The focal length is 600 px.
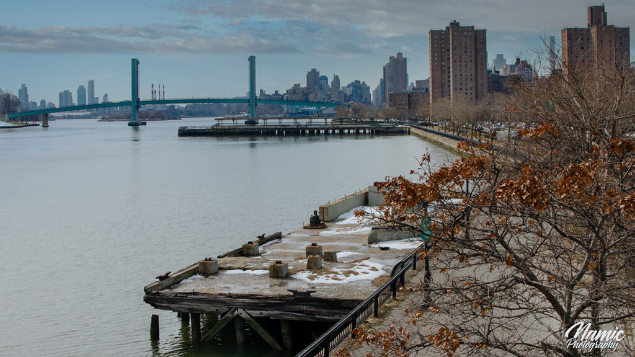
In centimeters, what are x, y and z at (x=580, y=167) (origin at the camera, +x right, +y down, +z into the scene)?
(264, -12, 605)

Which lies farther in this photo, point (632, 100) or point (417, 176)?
point (417, 176)

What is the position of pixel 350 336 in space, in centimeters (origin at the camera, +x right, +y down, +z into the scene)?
(63, 305, 1158)

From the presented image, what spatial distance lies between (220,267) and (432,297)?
26.5ft

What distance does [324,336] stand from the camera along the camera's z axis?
9523 mm

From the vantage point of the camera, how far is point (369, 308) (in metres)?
12.6

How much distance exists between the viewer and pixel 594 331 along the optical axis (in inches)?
279

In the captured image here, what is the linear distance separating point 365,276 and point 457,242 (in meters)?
10.2

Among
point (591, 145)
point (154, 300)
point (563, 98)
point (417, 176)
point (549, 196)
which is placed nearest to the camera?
point (549, 196)

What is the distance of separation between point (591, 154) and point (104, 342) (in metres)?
13.6

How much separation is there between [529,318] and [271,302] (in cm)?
615

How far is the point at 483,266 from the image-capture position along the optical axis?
15156 millimetres

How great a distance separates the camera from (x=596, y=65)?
69.3ft

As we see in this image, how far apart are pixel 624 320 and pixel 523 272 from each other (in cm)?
188

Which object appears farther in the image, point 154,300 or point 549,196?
point 154,300

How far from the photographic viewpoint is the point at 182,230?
30.7 meters

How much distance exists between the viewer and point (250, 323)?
1516cm

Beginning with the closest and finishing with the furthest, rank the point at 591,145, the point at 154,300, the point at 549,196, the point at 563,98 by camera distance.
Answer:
the point at 549,196 < the point at 591,145 < the point at 563,98 < the point at 154,300

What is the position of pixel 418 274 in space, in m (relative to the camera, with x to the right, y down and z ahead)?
(2.66, 2.52, 15.80)

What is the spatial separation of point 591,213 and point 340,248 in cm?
1433

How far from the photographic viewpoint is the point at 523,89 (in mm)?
24359

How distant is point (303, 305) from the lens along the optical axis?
14.8m

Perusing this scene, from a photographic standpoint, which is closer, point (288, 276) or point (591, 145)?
point (591, 145)
